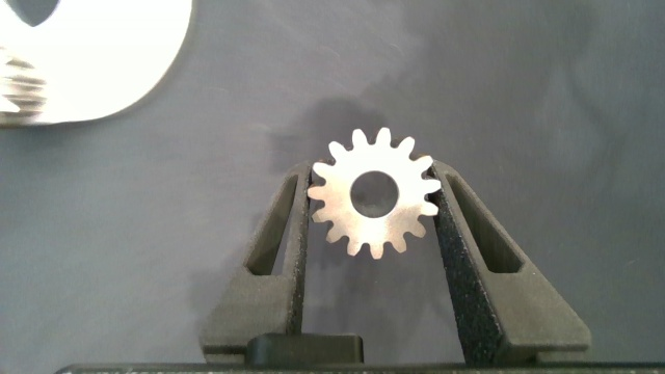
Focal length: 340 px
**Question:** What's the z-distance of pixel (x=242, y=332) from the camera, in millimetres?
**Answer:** 65

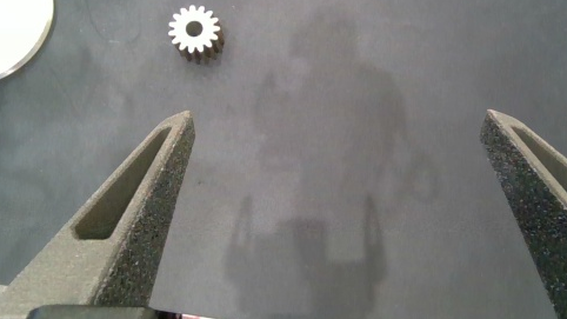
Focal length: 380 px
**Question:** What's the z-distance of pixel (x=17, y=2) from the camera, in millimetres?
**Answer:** 342

